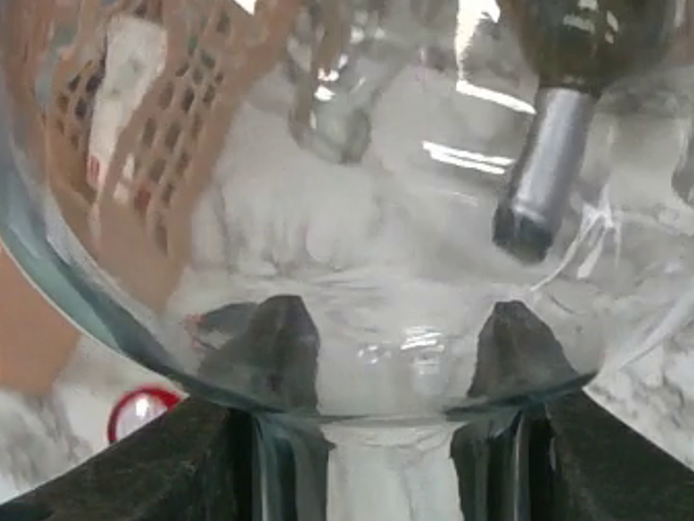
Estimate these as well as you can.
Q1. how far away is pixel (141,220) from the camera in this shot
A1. Roughly 87 millimetres

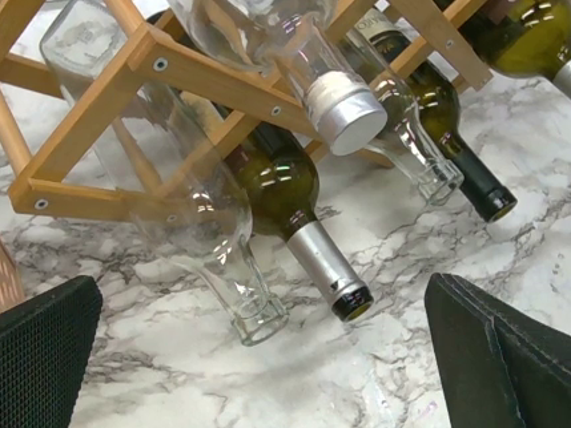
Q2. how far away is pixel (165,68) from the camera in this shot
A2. Roughly 288 millimetres

